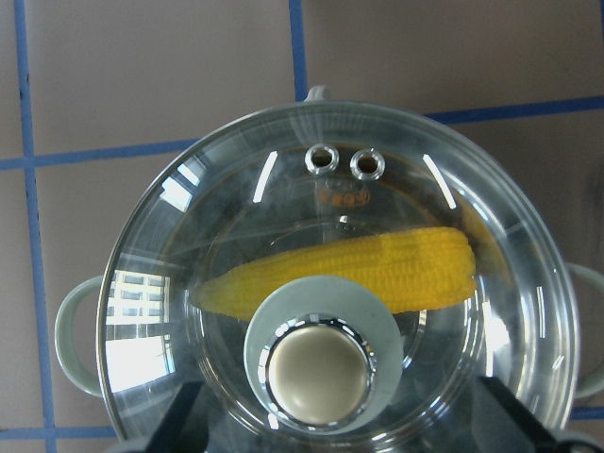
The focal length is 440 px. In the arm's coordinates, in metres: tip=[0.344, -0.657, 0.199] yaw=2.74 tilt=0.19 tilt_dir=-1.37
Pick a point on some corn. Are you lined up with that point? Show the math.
Corn: at (396, 263)
Spot straight below the gripper: (337, 387)
Offset right in the image ≈ 0.032 m
Offset up in the image ≈ 0.042 m
Image right, in the arm's axes = (cos(yaw), sin(yaw)) = (cos(2.74), sin(2.74)) = (-0.920, 0.391)
Image up, in the arm's axes = (-sin(yaw), cos(yaw)) = (-0.391, -0.920)
Move = offset right × image right + offset up × image up = 0.032 × (-0.920, 0.391) + 0.042 × (-0.391, -0.920) = (-0.046, -0.026) m
Target = tip + move = (0.344, -0.657) + (-0.046, -0.026) = (0.298, -0.683) m
Length of the move = √((-0.046)² + (-0.026)²) = 0.053 m
Lined up (within 0.02 m)? 0.053 ≥ 0.02, so no
